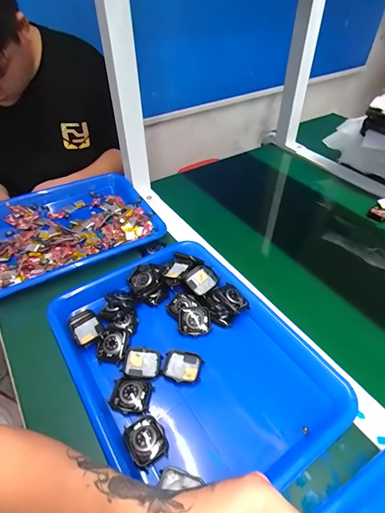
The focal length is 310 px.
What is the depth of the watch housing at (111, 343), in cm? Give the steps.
Edge pixels: (117, 328), (108, 362)
True size: about 4.5 cm
Size in the image = sqrt((117 - 108)^2 + (362 - 328)^2) = 35 px
Depth = focal length * true size / size in the image = 310 * 4.5 / 35 = 39.9 cm
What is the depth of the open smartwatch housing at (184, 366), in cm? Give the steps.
Edge pixels: (163, 366), (201, 366)
True size: about 4.7 cm
Size in the image = 201 - 163 = 38 px
Depth = focal length * true size / size in the image = 310 * 4.7 / 38 = 38.3 cm
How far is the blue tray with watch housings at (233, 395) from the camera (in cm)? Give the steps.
Edge pixels: (82, 285), (286, 487)
True size: about 35.2 cm
Size in the image = sqrt((286 - 82)^2 + (487 - 285)^2) = 287 px
Depth = focal length * true size / size in the image = 310 * 35.2 / 287 = 38.0 cm
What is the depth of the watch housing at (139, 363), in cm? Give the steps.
Edge pixels: (123, 363), (160, 363)
True size: about 4.6 cm
Size in the image = 160 - 123 = 37 px
Depth = focal length * true size / size in the image = 310 * 4.6 / 37 = 38.5 cm
